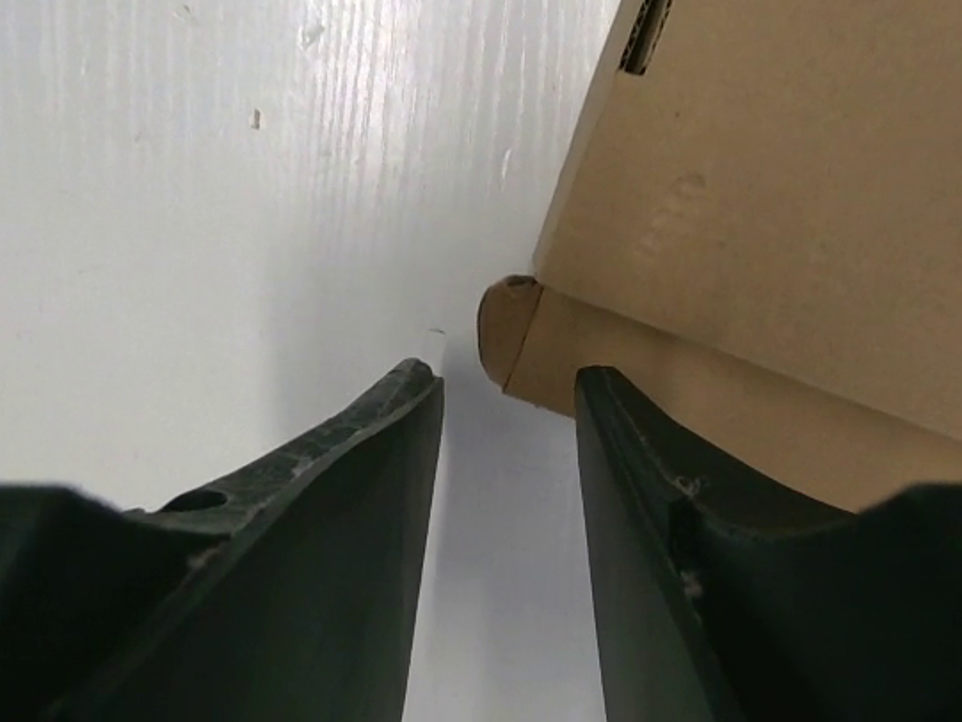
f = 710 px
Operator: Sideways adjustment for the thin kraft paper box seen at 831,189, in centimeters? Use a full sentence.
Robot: Relative to the jaws, the side-to-side position of the thin kraft paper box seen at 831,189 is 5.7 cm right.
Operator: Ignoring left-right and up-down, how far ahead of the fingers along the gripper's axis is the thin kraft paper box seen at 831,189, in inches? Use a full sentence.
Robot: The approach-axis offset between the TCP and the thin kraft paper box seen at 831,189 is 0.4 in.
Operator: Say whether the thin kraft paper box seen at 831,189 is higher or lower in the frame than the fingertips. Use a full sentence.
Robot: The thin kraft paper box seen at 831,189 is higher in the frame.
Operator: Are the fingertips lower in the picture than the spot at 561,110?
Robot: Yes.
